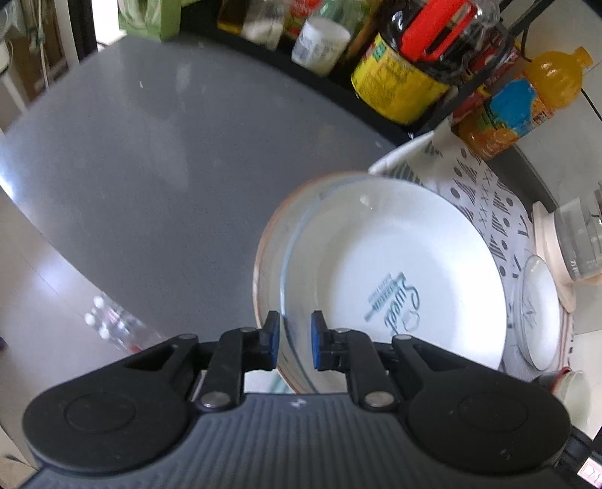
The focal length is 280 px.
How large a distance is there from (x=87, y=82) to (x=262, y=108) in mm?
216

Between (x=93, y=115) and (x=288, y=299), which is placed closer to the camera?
(x=288, y=299)

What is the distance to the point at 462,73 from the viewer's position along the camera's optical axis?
0.210 m

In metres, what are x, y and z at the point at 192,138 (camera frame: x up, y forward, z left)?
(0.103, 0.228, 0.096)

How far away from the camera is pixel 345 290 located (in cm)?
19.9

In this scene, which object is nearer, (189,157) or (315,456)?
(315,456)

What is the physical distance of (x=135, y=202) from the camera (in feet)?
0.647

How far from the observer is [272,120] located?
0.858 feet

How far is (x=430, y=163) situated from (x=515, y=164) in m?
0.253

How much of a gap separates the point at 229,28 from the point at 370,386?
0.392 meters

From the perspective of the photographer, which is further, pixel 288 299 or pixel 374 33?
pixel 374 33

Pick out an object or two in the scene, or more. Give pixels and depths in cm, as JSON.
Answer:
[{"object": "white plate", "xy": [274, 256], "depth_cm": 17.7}]

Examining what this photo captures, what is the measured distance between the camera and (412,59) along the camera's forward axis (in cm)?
20.8

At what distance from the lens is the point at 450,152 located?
13.32 inches

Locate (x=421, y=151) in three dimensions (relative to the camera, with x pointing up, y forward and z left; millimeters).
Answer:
(128, 315, -158)

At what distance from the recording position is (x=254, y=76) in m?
0.273

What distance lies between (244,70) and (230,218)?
19.1cm

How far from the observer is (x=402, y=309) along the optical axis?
209 mm
